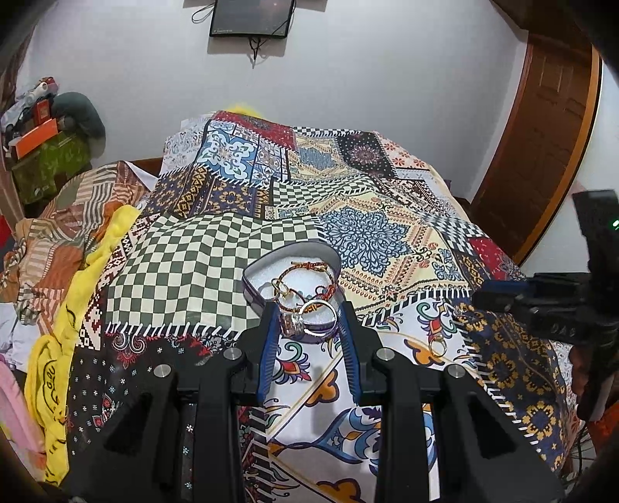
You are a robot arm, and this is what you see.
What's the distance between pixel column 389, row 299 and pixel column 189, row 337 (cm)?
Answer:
20.0cm.
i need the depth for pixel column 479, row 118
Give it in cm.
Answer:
135.4cm.
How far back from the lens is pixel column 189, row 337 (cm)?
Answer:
18.4cm.
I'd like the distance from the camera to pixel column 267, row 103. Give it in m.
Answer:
1.145m.
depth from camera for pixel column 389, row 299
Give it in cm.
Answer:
23.6cm.
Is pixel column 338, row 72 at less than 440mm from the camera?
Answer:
No.
